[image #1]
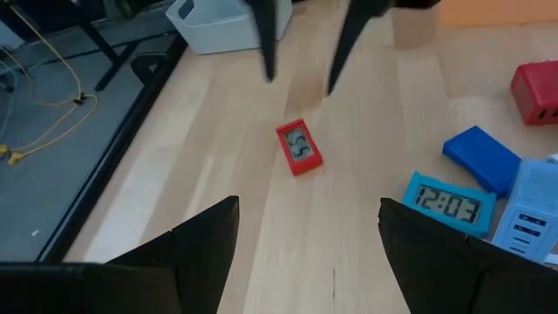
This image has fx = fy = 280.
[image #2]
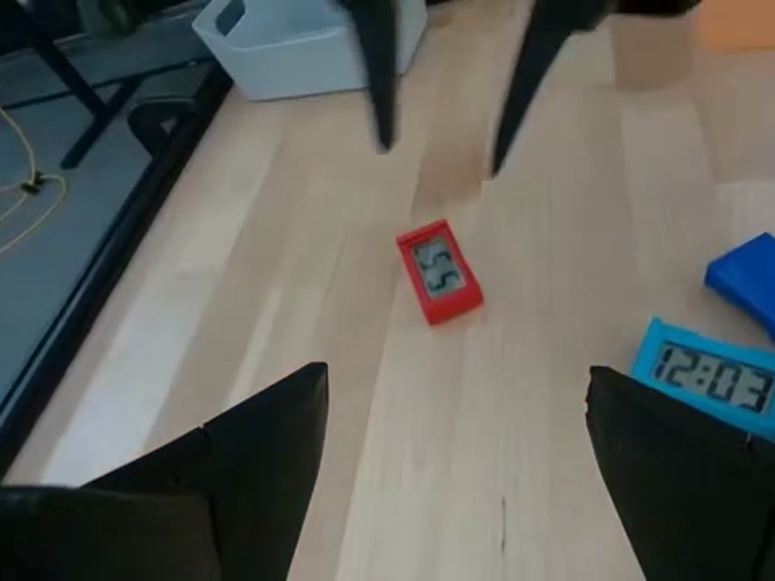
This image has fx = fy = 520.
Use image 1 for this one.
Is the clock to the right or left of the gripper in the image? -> right
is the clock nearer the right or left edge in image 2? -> right
